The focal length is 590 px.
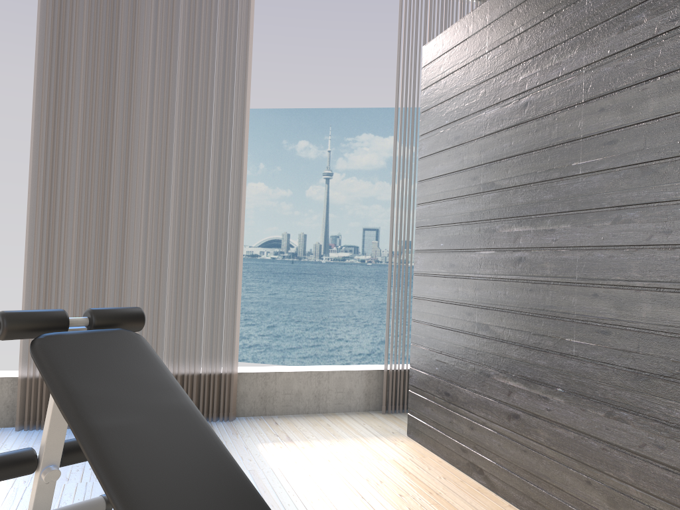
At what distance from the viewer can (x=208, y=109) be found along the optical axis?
3.32 metres

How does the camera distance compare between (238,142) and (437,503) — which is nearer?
(437,503)

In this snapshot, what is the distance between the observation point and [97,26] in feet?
10.3

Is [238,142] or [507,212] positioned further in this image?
[238,142]

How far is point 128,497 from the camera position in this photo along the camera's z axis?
1.30 metres

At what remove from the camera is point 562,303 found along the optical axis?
6.91 ft

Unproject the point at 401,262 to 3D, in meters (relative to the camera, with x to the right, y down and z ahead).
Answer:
(3.38, 0.42, 32.38)

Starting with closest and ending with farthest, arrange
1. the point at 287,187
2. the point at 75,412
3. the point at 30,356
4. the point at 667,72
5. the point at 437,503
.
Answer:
the point at 75,412
the point at 667,72
the point at 437,503
the point at 30,356
the point at 287,187

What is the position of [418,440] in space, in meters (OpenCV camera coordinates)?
(0.41, 0.97, 3.08)

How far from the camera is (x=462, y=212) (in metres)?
2.78

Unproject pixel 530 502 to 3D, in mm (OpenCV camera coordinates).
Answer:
(717, 932, 2220)

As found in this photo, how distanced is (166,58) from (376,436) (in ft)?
7.75

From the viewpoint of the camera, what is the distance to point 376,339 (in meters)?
32.5

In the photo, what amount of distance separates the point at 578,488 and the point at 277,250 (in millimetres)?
32047

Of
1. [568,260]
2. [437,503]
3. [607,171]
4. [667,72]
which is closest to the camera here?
[667,72]

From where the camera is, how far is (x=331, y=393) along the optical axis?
3.64m

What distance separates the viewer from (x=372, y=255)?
32699mm

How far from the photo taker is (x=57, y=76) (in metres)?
3.07

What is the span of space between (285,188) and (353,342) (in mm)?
9543

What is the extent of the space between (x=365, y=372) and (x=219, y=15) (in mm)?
2296

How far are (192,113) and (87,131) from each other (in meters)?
0.56

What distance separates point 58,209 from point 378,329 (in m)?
30.0

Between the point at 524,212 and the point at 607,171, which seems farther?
the point at 524,212
